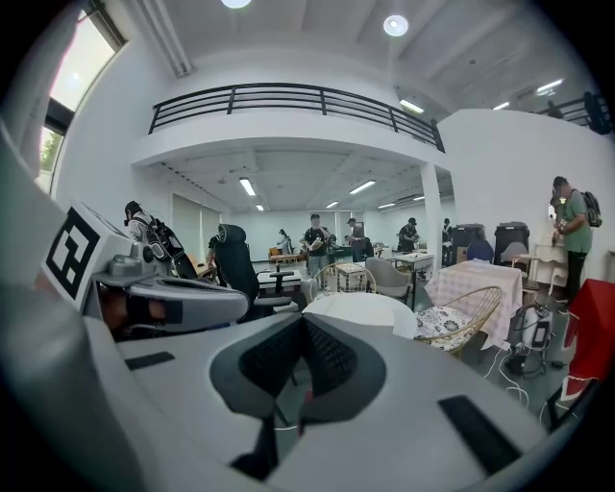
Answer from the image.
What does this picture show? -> A wide-angle view from a gripper in a bright, white-walled room with a railed upper level, where several people stand among tables and chairs.
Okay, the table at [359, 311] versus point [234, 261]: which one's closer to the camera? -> the table at [359, 311]
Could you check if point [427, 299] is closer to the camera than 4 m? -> yep
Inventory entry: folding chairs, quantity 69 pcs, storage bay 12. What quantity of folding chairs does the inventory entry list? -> 69 pcs
